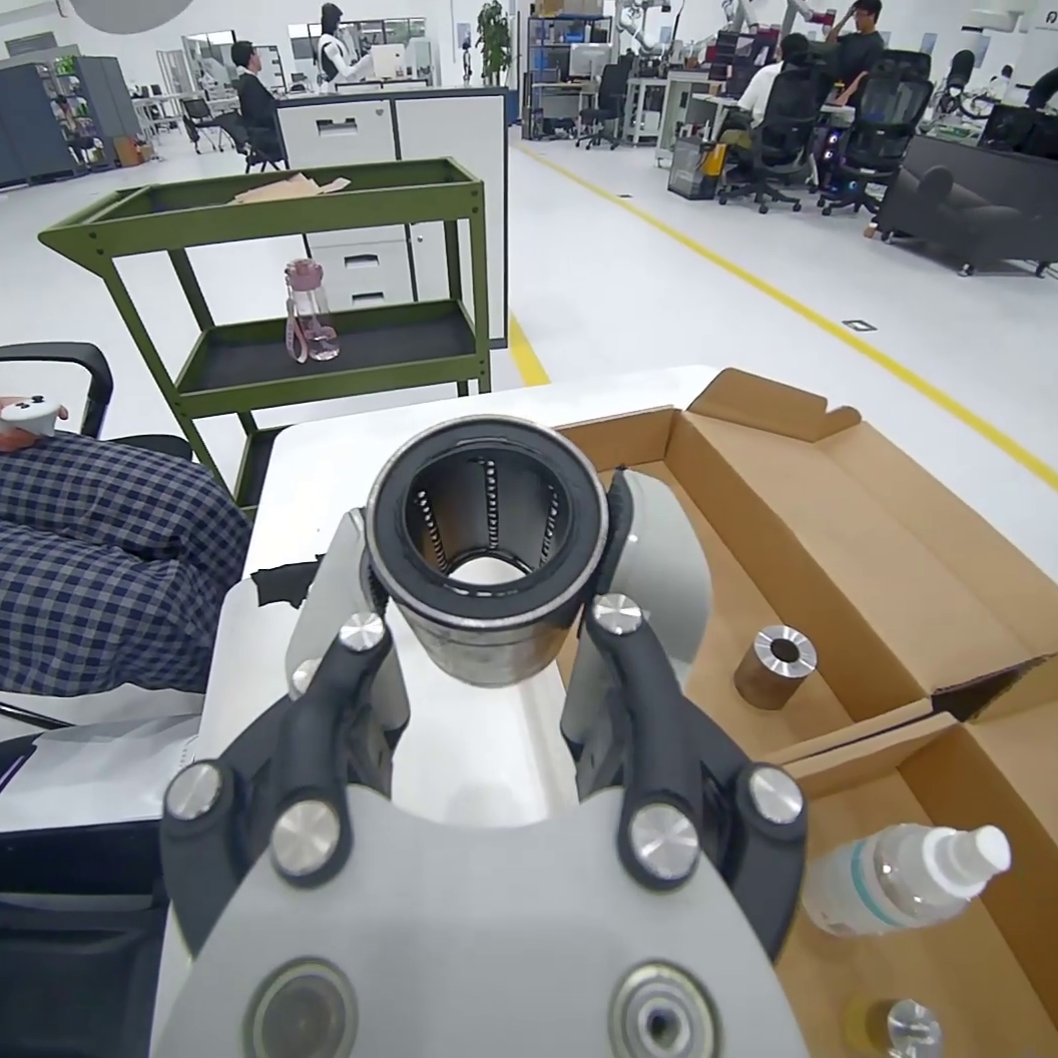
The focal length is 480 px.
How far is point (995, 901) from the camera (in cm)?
23.0
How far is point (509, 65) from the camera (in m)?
5.00
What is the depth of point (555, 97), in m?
5.15
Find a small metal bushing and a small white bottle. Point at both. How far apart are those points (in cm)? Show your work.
Small metal bushing: at (773, 666), depth ≈ 29.9 cm
Small white bottle: at (899, 876), depth ≈ 18.1 cm
Difference across the image ≈ 5.2 cm
Depth difference = 29.9 − 18.1 = 11.8 cm
Distance = √(difference across the image² + depth difference²) = √(5.2² + 11.8²) = 12.9 cm
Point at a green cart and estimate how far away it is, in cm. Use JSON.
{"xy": [343, 381], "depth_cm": 96.8}
